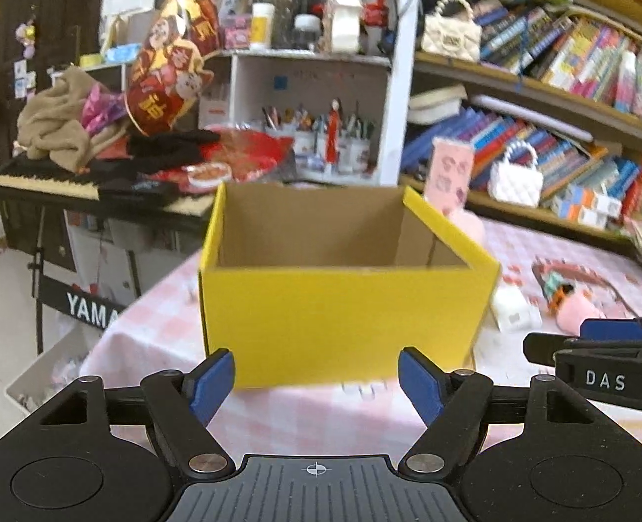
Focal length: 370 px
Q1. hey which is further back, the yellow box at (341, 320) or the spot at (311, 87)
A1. The spot at (311, 87) is further.

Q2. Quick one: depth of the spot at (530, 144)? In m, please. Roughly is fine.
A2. Roughly 0.74 m.

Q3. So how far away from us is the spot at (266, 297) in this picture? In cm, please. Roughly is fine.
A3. 25 cm or so.

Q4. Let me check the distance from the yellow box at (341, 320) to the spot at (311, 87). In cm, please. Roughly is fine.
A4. 94 cm or so.

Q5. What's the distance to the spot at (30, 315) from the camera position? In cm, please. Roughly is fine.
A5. It's 132 cm away.

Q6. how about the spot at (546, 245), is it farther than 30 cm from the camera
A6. yes

